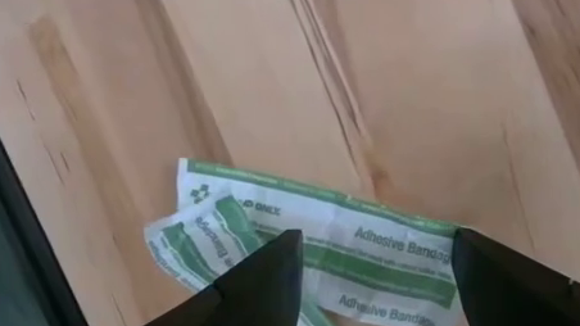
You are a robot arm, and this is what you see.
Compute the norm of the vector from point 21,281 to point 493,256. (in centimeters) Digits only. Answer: 19.3
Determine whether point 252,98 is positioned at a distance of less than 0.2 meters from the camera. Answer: Yes
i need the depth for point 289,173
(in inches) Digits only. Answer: 4.9
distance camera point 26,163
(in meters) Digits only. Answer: 0.176
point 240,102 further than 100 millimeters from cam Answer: Yes
